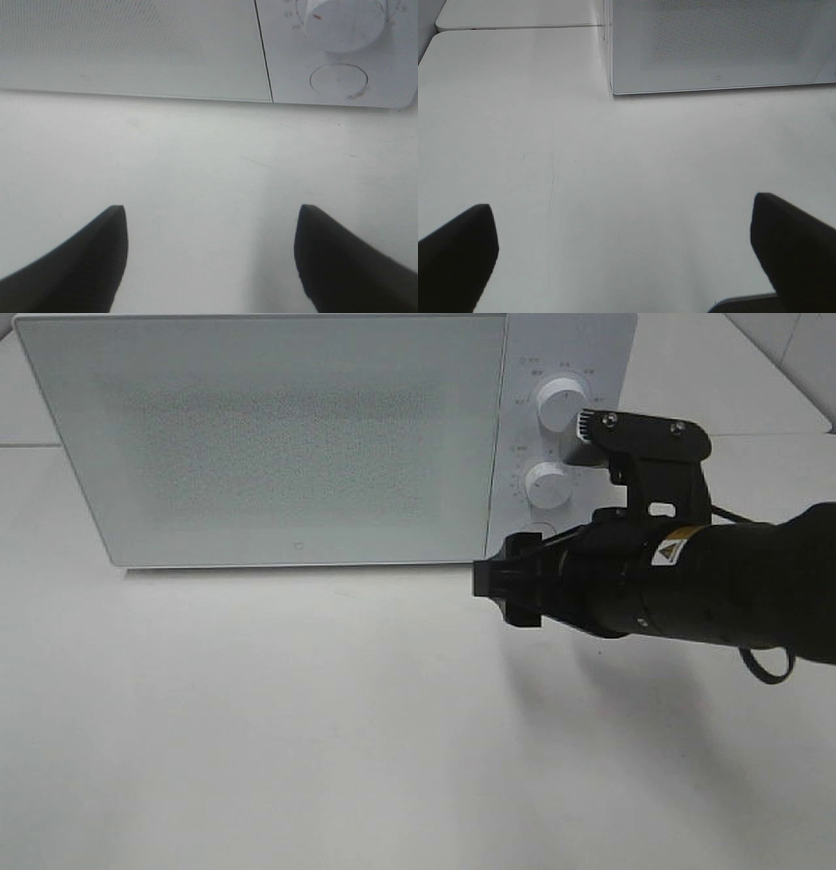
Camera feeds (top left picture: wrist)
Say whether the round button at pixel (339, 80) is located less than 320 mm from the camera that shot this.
yes
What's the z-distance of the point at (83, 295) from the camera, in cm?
about 8.4 cm
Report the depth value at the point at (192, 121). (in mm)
about 294 mm
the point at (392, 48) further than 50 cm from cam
no
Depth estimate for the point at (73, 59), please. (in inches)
about 10.9 in
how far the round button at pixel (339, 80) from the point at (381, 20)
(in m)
about 0.068 m
